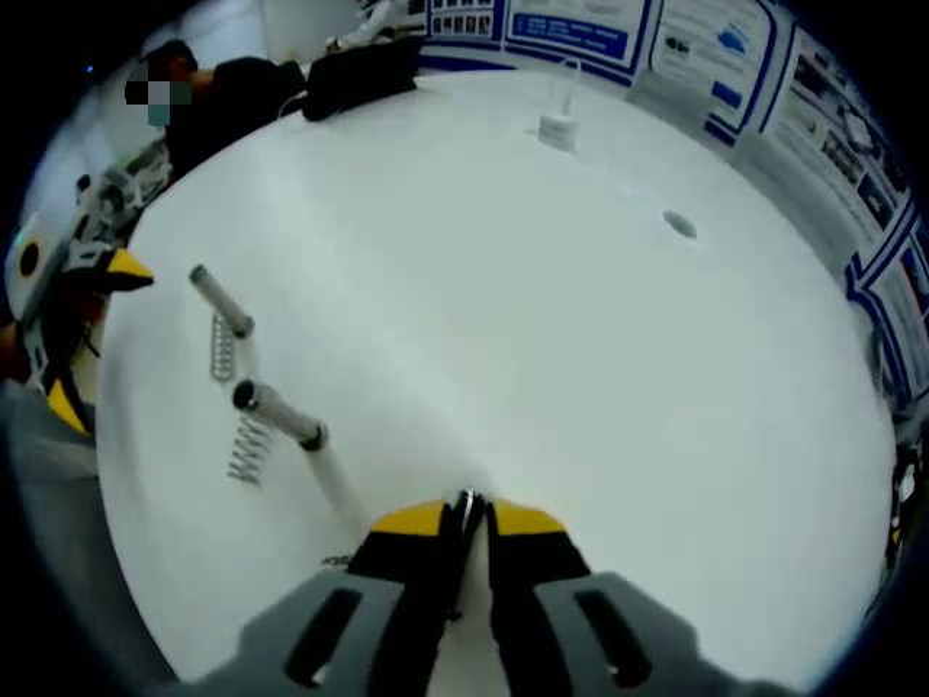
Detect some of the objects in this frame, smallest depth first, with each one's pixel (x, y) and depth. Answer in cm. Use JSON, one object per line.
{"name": "metal cylinder", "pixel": [260, 401], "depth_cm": 8.3}
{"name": "metal spring", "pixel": [250, 449], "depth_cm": 12.5}
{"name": "metal cylinder", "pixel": [240, 323], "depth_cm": 14.7}
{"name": "metal spring", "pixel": [222, 340], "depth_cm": 15.3}

